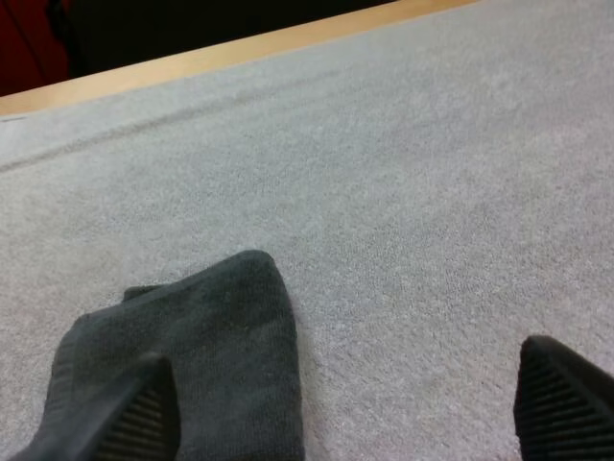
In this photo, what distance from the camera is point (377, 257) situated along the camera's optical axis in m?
0.39

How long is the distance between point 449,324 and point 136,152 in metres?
0.30

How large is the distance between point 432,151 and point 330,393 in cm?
21.5

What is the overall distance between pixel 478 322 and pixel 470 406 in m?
0.05

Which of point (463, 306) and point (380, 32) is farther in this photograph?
point (380, 32)

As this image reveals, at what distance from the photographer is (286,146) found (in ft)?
1.56

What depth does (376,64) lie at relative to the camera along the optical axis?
547 millimetres

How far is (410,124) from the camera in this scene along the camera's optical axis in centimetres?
47.7

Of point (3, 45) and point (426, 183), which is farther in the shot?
point (3, 45)

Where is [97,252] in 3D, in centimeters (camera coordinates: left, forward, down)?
(15.9, 42.1, 0.8)

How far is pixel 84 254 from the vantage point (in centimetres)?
42.1

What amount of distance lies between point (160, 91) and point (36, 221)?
167 mm

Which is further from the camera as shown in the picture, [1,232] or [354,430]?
[1,232]

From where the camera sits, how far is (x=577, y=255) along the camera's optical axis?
364 mm

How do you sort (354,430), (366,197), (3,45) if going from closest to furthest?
(354,430) < (366,197) < (3,45)

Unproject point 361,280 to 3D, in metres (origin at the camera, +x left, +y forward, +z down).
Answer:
(-0.027, 0.373, 0.025)

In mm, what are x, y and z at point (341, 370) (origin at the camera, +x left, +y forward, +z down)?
(-13, 332, 73)

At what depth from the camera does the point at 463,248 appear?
38.1 centimetres

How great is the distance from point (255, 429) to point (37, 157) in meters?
0.33

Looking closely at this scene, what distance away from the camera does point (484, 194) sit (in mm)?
414

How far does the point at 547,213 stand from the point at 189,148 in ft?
0.92

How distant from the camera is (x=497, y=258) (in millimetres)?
371

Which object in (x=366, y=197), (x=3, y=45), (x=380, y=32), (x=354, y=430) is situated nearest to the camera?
(x=354, y=430)
